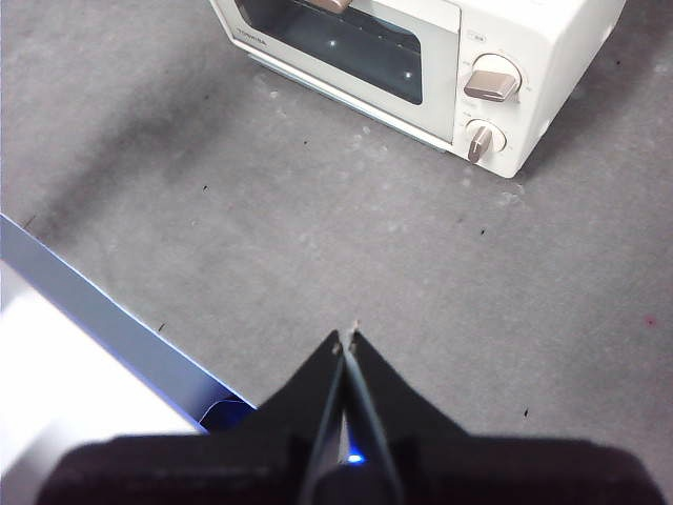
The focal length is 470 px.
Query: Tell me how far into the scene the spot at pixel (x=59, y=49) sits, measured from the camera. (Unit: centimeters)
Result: 64.5
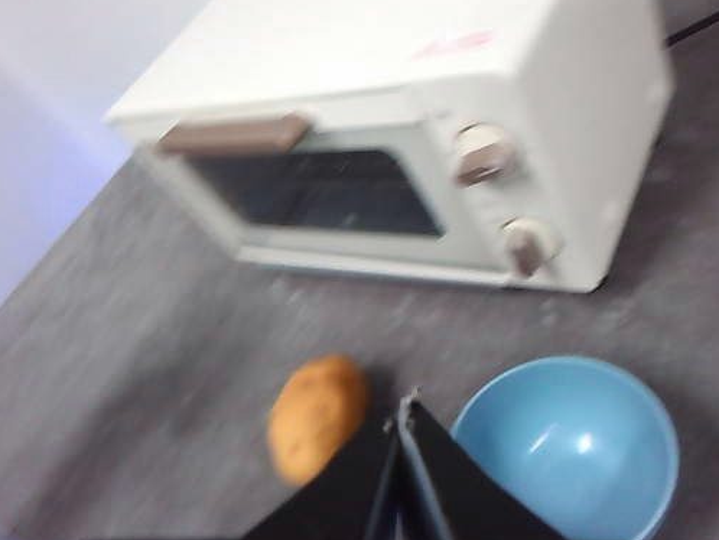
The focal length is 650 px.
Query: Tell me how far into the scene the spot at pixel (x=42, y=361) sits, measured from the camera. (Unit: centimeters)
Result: 74.5
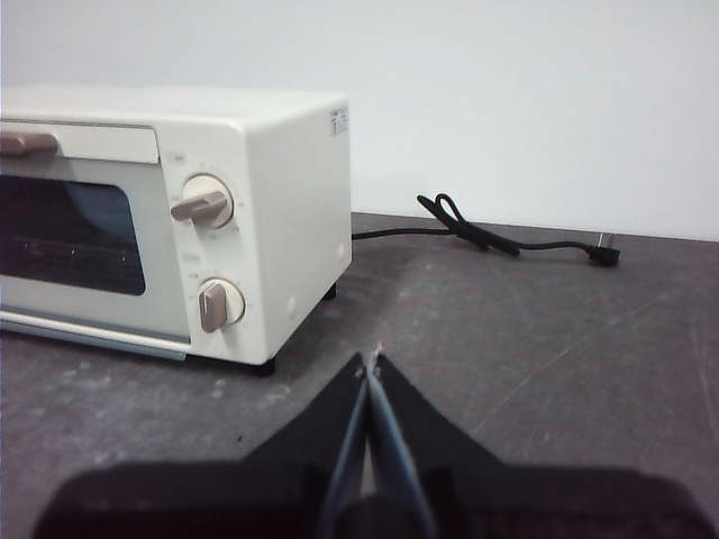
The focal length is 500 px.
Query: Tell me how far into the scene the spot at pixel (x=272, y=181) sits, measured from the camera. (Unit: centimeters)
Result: 34.9
